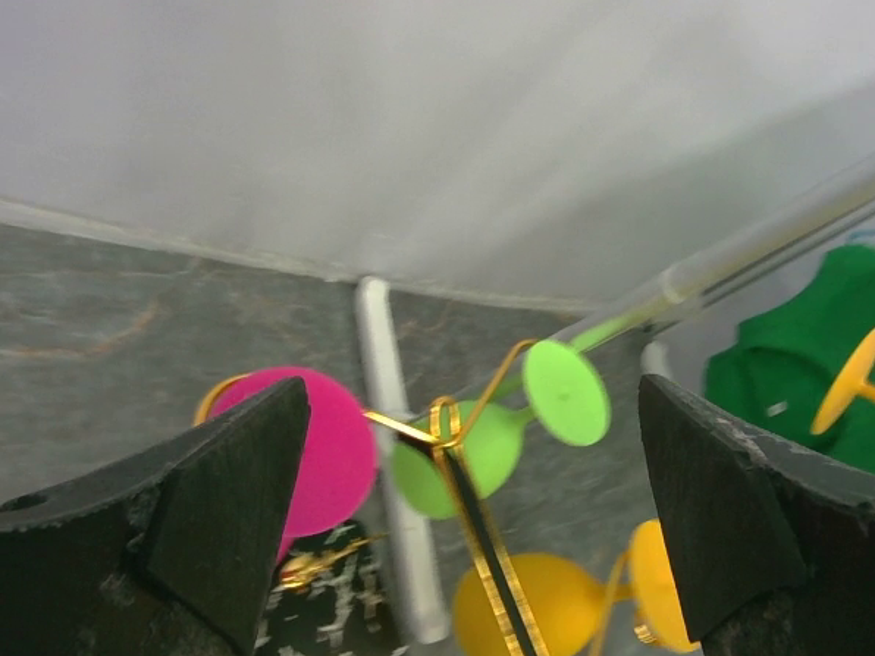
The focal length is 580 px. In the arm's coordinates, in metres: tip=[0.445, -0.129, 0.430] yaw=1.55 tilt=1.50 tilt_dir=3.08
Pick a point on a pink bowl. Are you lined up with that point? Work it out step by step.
Pink bowl: at (341, 461)
Spot straight below the gripper: (173, 597)
Error right in the image ≈ 0.015 m
Error up in the image ≈ 0.022 m
Image right, in the arm's axes = (cos(yaw), sin(yaw)) = (cos(1.55), sin(1.55)) = (0.021, 1.000)
Image up, in the arm's axes = (-sin(yaw), cos(yaw)) = (-1.000, 0.021)
Move = error right × image right + error up × image up = 0.015 × (0.021, 1.000) + 0.022 × (-1.000, 0.021) = (-0.022, 0.015) m
New position = tip + move = (0.445, -0.129) + (-0.022, 0.015) = (0.423, -0.114) m
Length of the move = √((-0.022)² + 0.015²) = 0.027 m
Lined up (within 0.02 m)? 0.027 ≥ 0.02, so no
